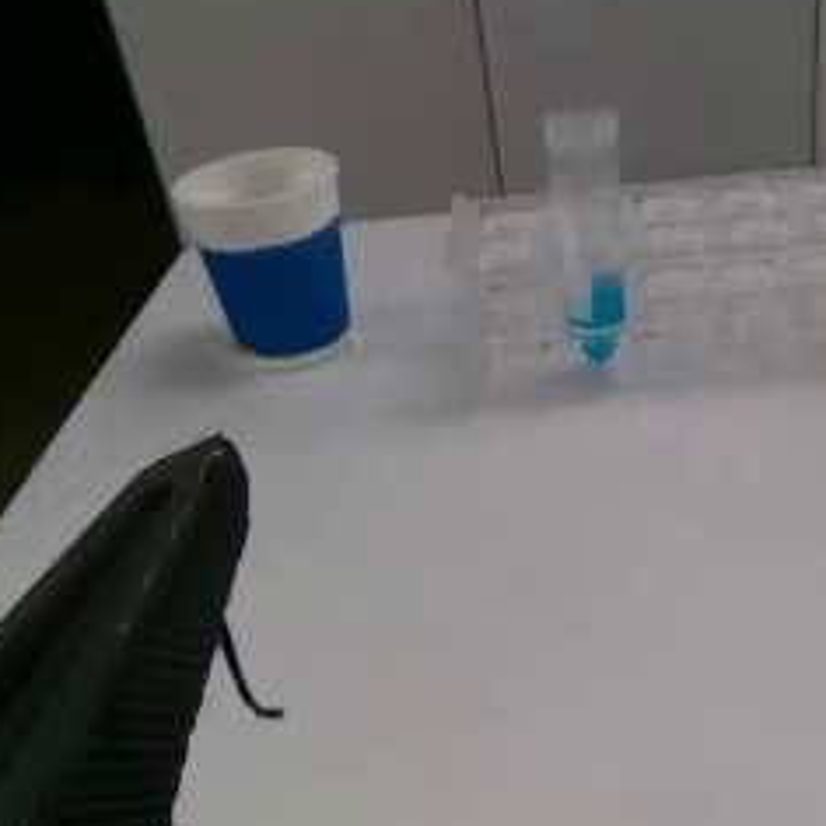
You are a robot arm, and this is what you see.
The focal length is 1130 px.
Operator: Would a left-to-right scan of this photo reach the blue-banded paper cup before the blue test tube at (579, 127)?
Robot: yes
Operator: If you covered the half of the photo that does show the blue-banded paper cup, which half would stay visible, right or left?
Robot: right
Operator: Hooking the blue test tube and towing it leftward across the picture would take it which way, toward the centre or away from the centre?
Robot: toward the centre
